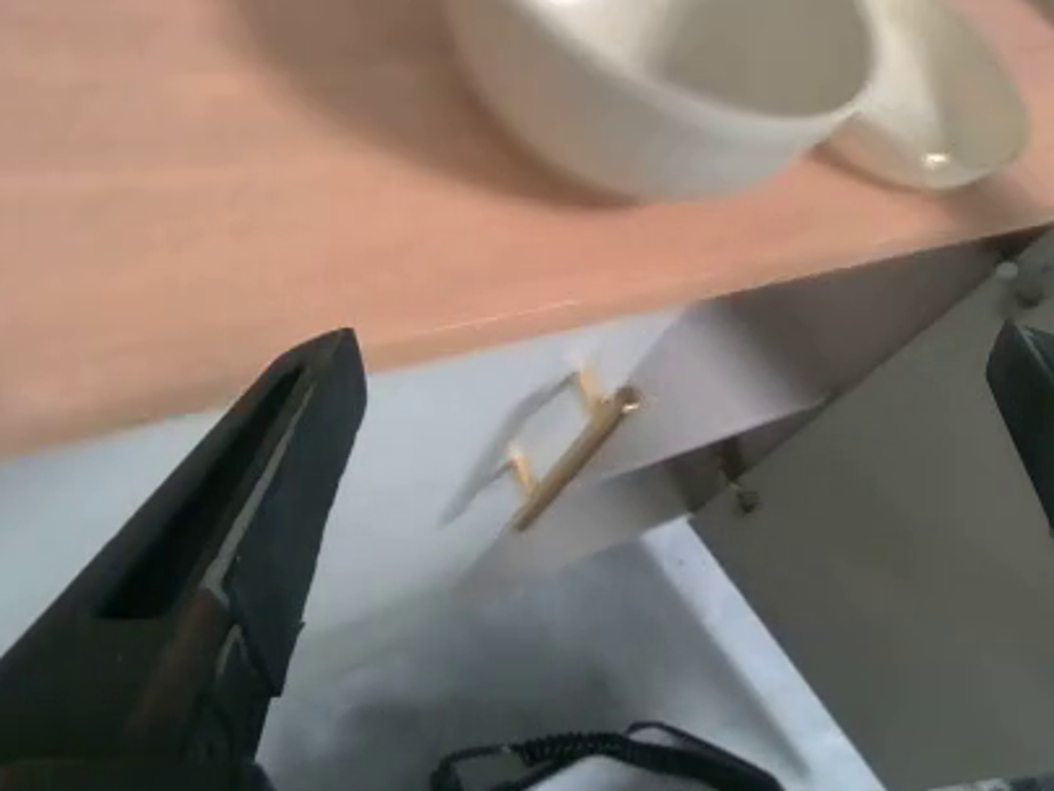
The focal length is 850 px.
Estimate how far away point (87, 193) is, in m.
0.211
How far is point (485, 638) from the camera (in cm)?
97.2
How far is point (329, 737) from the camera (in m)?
0.863
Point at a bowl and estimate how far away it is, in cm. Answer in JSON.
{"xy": [664, 40], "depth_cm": 33.9}
